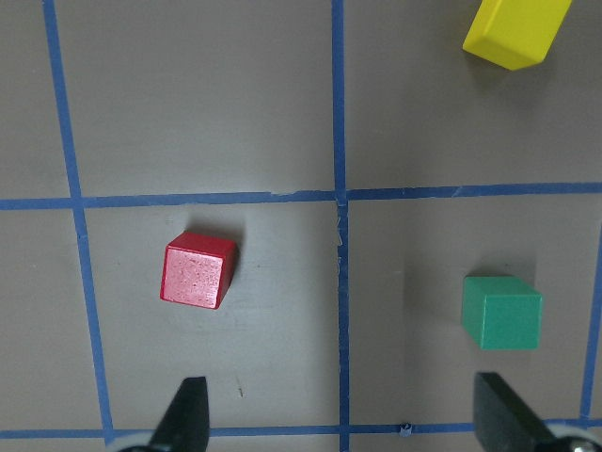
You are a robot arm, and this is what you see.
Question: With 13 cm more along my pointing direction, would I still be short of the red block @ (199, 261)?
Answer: Yes.

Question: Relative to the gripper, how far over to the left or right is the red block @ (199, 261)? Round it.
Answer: For the fingers to line up with the red block @ (199, 261), the hand should shift 10 cm left.

